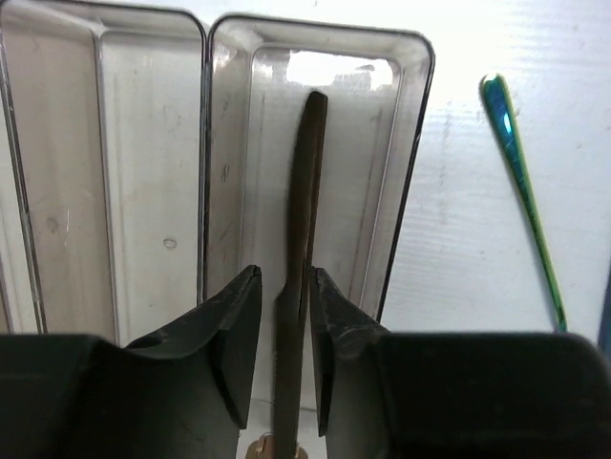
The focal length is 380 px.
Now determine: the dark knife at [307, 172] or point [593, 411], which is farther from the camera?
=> The dark knife at [307, 172]
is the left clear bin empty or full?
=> The left clear bin looks empty.
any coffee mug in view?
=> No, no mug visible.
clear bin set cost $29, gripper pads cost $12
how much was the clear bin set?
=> The clear bin set cost $29.
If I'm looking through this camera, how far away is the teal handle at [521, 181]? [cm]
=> About 18.7cm
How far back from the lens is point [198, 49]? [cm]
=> About 18.4cm
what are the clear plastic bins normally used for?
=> They're normally used for storing and organizing small items, like in a drawer.
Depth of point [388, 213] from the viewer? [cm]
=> About 20.1cm
